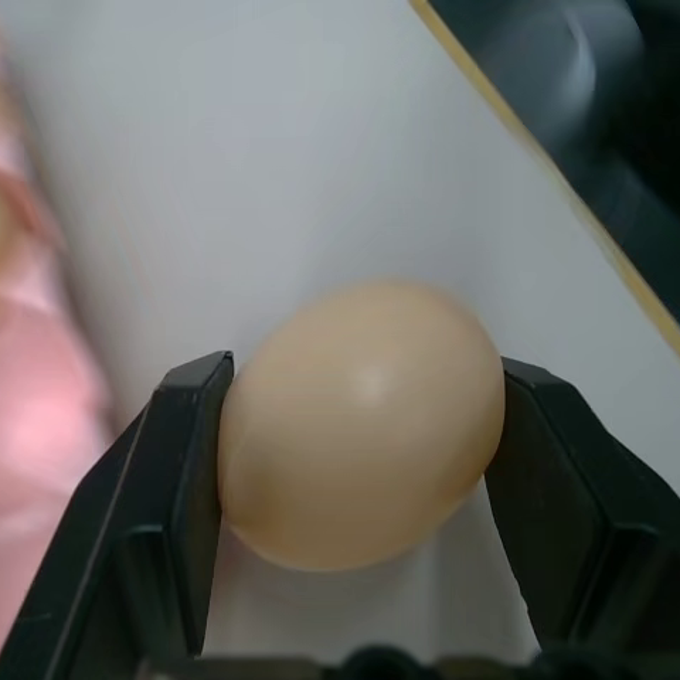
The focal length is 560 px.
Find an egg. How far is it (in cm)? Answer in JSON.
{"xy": [363, 414], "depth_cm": 7.5}
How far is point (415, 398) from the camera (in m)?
0.075
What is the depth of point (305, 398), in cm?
7.7
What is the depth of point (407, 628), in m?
0.094
